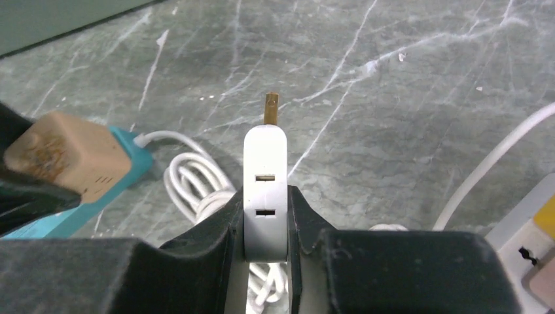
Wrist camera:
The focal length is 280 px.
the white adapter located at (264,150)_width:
16 millimetres
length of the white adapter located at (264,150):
53 millimetres
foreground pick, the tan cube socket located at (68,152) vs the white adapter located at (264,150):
The white adapter
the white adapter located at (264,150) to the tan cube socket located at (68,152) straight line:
187 millimetres
